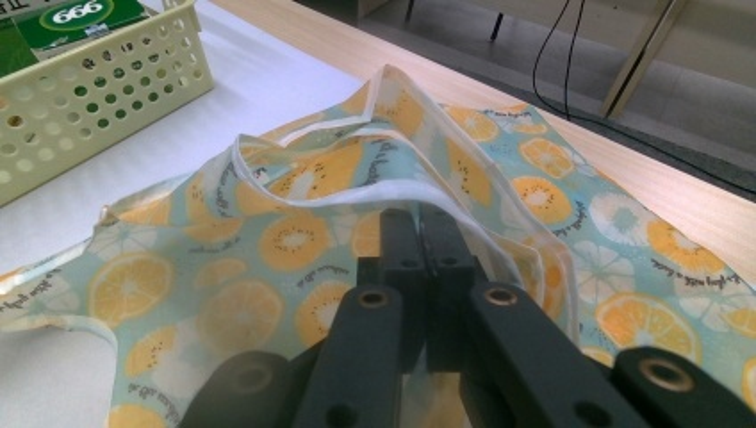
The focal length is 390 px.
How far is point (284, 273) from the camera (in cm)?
21.0
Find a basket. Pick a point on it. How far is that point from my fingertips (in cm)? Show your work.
Where the fingertips would meet: pixel (408, 236), depth ≈ 11.2 cm
Basket: pixel (79, 100), depth ≈ 28.5 cm
Ahead = object depth − fingertip depth = 28.5 − 11.2 = 17.3 cm
Right of the fingertips ≈ -23.0 cm
Down from the fingertips ≈ -9.0 cm
Straight-line distance = √(ahead² + right² + down²) = √(17.3² + (-23.0)² + (-9.0)²) = 30.2 cm
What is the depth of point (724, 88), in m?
1.45
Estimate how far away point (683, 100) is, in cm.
141.2
